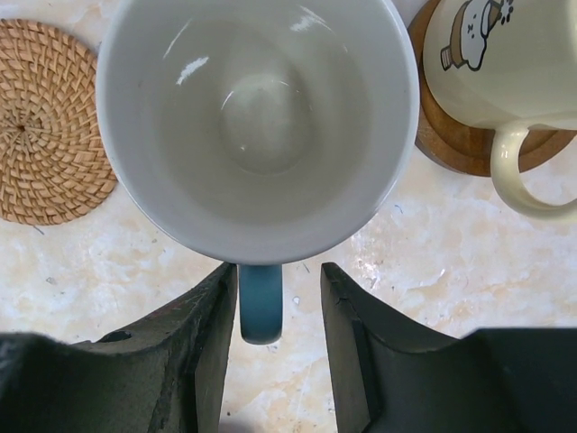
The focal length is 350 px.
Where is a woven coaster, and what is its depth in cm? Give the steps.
Pixel: (57, 173)
Edge pixels: (58, 29), (58, 223)
Apparent size = 223 - 29 = 194 px
Physical size ~ 10.2 cm
Distance from the camera = focal length * physical size / apparent size = 350 * 10.2 / 194 = 18.4 cm
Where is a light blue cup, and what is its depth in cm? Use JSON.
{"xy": [257, 119], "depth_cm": 17.9}
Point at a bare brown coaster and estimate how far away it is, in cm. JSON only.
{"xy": [457, 146], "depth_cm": 19.2}
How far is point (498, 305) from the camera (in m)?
0.224
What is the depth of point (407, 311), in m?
0.222
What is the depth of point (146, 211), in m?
0.090
